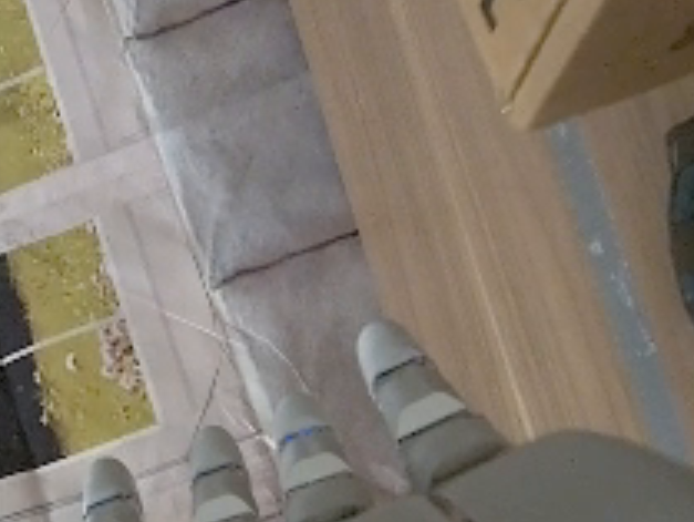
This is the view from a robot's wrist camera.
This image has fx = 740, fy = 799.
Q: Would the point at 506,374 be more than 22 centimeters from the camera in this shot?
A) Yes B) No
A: A
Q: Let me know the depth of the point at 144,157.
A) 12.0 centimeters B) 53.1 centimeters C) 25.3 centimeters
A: B
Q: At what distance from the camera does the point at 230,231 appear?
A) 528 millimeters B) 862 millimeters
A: A
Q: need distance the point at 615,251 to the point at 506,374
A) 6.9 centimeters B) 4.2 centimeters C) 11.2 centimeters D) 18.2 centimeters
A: C
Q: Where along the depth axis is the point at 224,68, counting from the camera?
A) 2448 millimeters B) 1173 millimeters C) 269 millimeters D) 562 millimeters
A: D
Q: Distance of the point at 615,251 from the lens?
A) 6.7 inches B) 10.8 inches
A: B
